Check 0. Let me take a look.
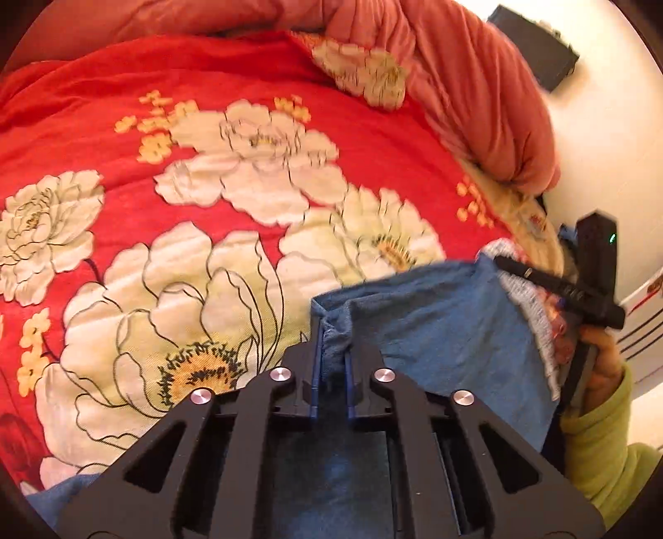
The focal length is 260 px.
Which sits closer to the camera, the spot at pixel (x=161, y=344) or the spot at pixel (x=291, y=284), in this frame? The nearer one is the spot at pixel (x=161, y=344).
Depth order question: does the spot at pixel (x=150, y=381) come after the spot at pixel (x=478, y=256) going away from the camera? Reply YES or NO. NO
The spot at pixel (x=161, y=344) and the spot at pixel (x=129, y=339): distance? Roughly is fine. Roughly 0.02 m in a straight line.
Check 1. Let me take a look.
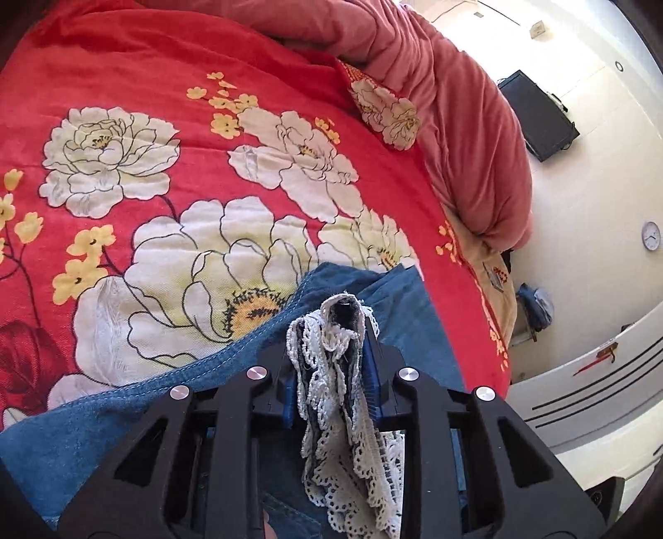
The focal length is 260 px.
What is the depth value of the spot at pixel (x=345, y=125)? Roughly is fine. Close to 0.37 m.
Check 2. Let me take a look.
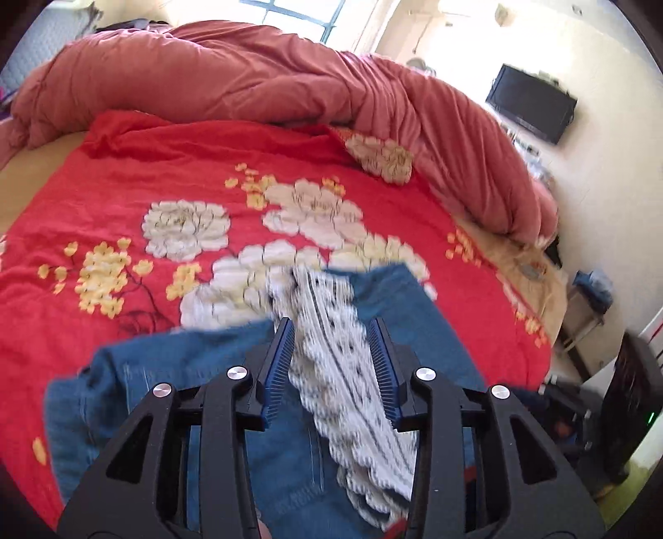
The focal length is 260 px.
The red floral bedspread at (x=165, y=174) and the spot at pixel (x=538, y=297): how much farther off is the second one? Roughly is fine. Just about 0.15 m.
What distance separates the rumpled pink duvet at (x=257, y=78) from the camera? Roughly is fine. The depth is 0.43 m.
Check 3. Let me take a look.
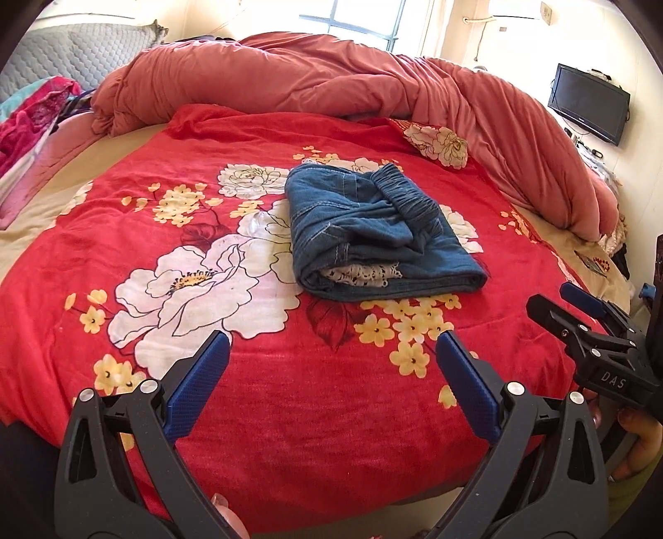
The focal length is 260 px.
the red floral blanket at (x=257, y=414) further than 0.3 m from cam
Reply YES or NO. NO
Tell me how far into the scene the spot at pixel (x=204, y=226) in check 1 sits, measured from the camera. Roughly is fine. About 0.14 m from the camera.
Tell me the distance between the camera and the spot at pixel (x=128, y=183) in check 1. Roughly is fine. The camera is 0.11 m from the spot at pixel (x=128, y=183) in check 1.
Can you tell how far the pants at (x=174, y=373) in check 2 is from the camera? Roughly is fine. It's 0.12 m away.
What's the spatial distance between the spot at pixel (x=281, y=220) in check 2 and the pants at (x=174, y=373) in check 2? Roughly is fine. Somewhere around 0.24 m.
